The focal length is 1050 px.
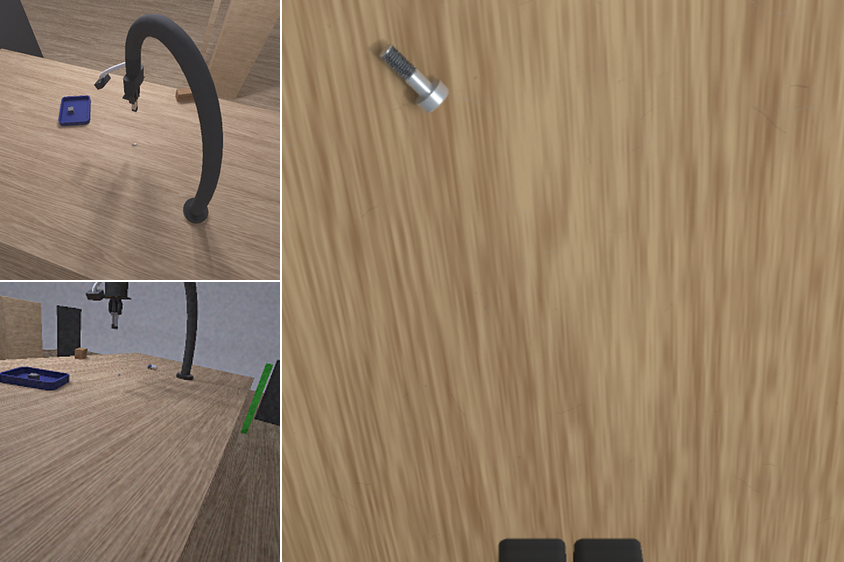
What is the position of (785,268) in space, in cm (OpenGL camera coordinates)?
(7.1, 0.4, -34.2)

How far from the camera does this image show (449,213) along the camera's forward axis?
1.073 ft

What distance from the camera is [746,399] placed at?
1.231ft

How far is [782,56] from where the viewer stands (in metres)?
0.30

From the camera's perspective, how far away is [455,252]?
0.34 metres

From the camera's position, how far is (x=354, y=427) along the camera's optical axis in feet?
1.25

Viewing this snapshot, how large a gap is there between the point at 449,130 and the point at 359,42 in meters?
0.04

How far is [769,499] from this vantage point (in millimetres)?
405

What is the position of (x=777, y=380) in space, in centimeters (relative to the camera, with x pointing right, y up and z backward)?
(7.4, -3.5, -37.0)

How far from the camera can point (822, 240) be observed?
33.6 centimetres

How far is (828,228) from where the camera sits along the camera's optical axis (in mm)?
334

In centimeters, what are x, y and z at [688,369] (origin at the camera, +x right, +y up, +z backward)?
(4.3, -3.1, -36.7)

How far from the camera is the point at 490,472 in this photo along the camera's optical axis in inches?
15.53
